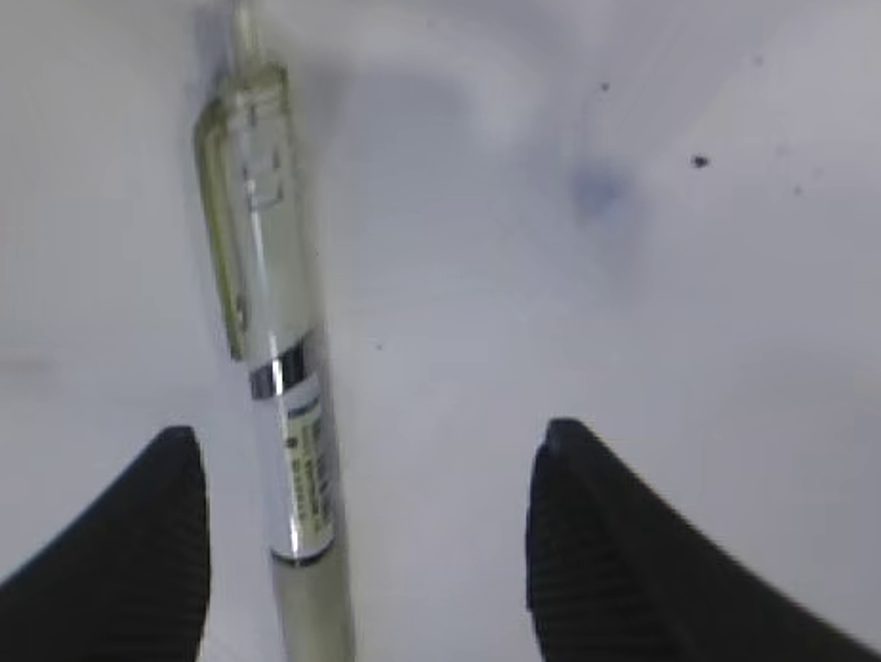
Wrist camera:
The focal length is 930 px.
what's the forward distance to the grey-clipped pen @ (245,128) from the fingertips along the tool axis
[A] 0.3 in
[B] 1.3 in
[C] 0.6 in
[B]
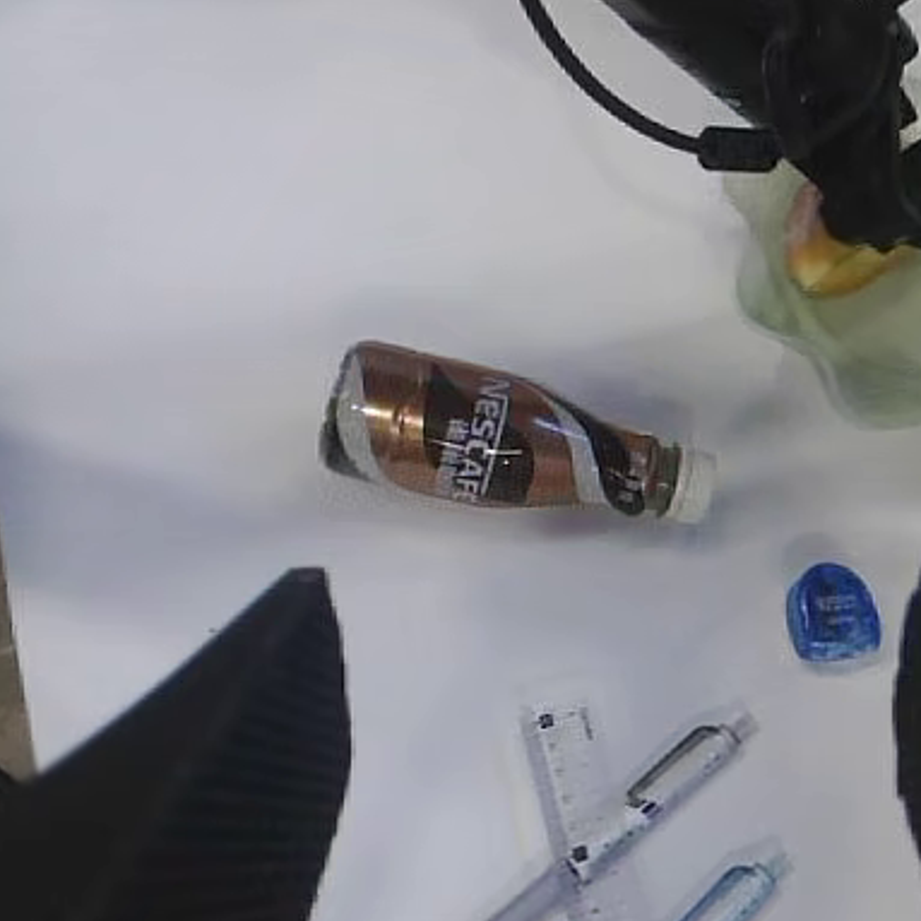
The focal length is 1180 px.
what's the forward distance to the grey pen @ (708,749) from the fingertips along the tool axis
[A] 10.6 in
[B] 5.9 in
[A]
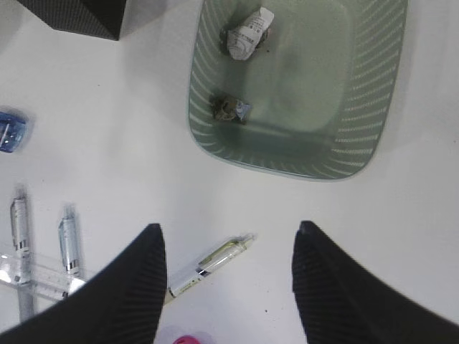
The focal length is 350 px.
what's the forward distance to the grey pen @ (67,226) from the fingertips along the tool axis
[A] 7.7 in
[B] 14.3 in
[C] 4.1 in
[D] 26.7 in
[A]
